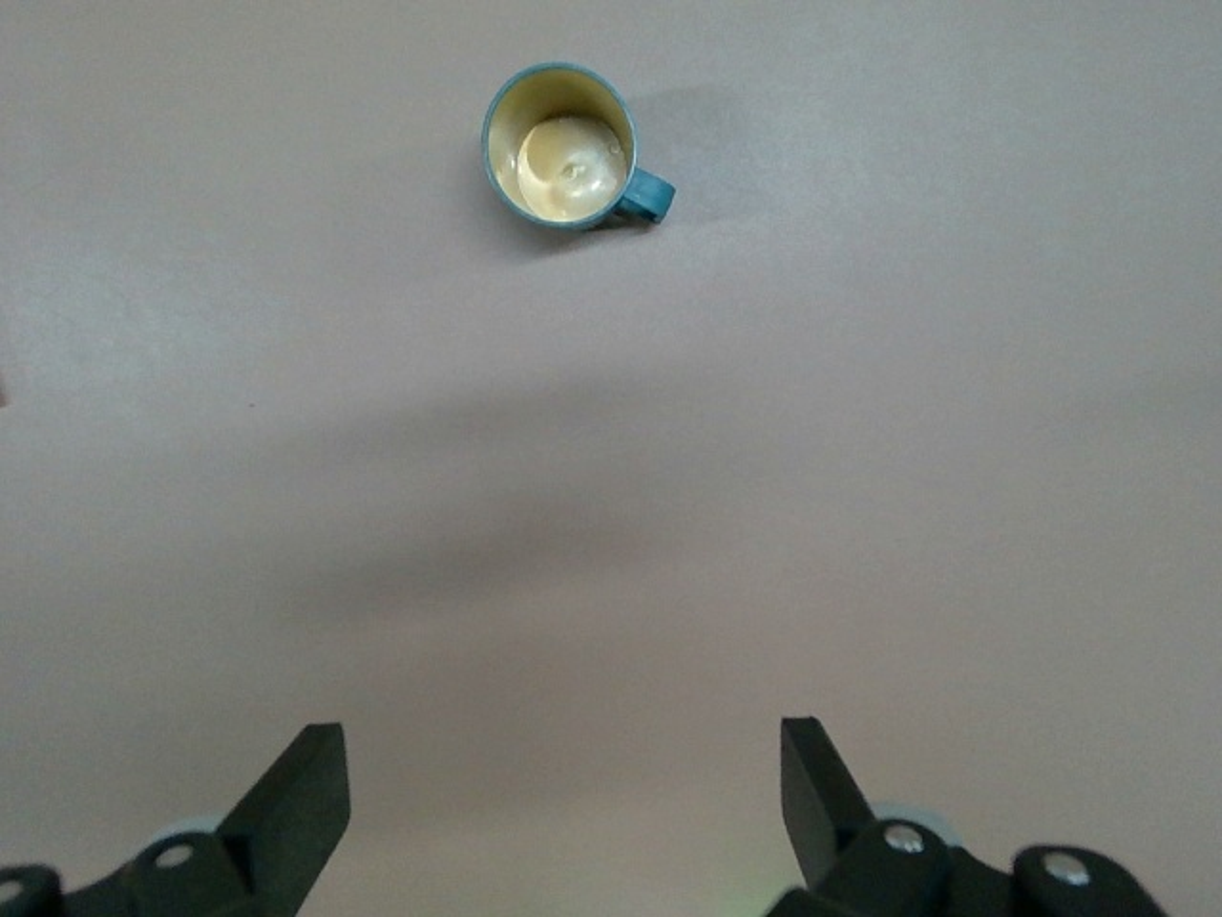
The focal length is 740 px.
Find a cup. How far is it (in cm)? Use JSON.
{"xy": [558, 125], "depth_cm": 46.3}
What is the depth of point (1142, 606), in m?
0.538
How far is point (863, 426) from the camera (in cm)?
51.3
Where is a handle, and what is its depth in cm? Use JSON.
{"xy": [646, 199], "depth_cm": 45.1}
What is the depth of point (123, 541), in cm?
54.8
